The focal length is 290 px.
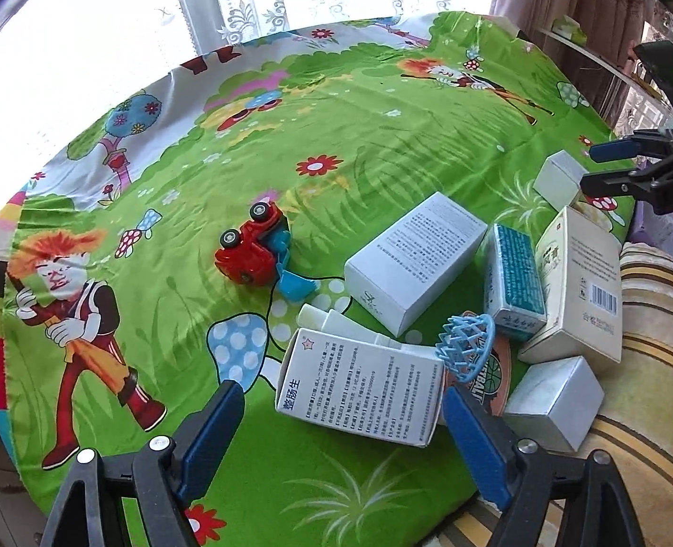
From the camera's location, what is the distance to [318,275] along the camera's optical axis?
0.191 m

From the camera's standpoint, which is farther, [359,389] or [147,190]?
[147,190]

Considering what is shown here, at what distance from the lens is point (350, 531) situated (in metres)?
0.110

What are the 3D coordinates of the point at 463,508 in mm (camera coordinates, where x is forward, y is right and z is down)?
(113, 72, 130)

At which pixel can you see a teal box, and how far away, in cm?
(513, 279), 14.0 cm

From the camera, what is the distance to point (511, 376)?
144 mm

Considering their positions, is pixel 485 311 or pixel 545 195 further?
pixel 545 195

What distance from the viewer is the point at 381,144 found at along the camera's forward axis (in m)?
0.262

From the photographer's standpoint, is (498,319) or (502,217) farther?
(502,217)

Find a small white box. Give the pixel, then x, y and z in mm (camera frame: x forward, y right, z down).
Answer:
(553, 403), at (96, 100, 56)

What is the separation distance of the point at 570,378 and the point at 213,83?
56.2cm

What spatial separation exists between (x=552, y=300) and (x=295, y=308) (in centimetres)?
15.4

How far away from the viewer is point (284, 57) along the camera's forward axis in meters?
0.409

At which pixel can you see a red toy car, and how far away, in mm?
(252, 251), 173 mm

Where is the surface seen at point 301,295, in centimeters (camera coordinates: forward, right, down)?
(17.7, -2.1, 1.3)

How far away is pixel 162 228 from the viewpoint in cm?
23.6

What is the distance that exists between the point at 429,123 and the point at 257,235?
0.763 ft

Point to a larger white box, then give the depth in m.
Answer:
[413,260], 0.148 m

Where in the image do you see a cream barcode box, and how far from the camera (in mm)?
(579, 279), 120 mm

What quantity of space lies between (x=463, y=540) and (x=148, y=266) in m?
0.295

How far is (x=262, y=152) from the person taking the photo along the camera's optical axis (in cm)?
27.4

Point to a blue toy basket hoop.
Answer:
(466, 346)

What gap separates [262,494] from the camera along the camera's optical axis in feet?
0.407
